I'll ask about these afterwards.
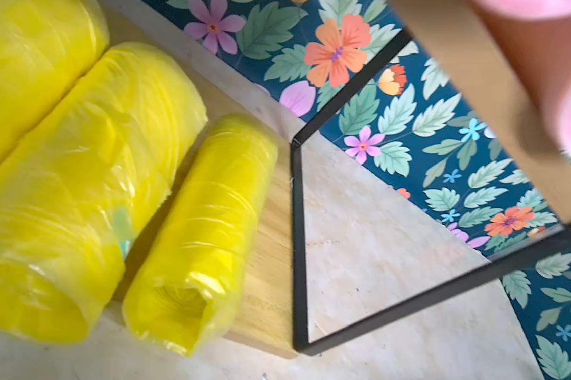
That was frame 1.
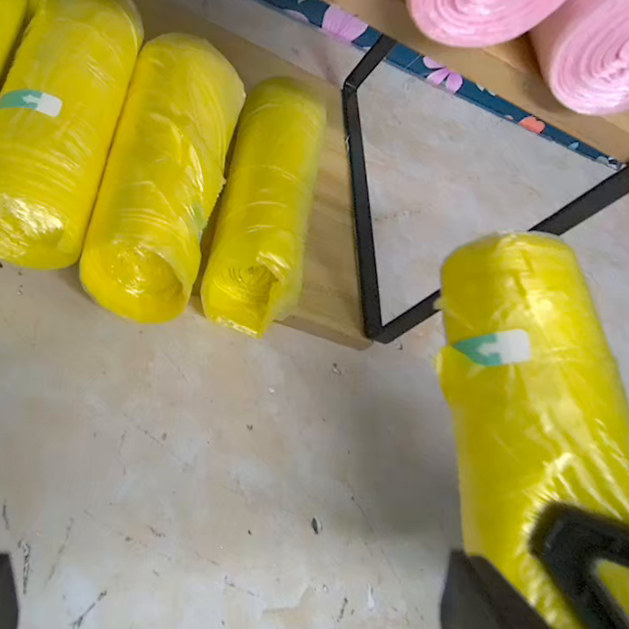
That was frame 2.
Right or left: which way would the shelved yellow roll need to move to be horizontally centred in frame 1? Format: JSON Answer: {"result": "right"}
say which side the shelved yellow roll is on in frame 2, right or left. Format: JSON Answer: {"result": "left"}
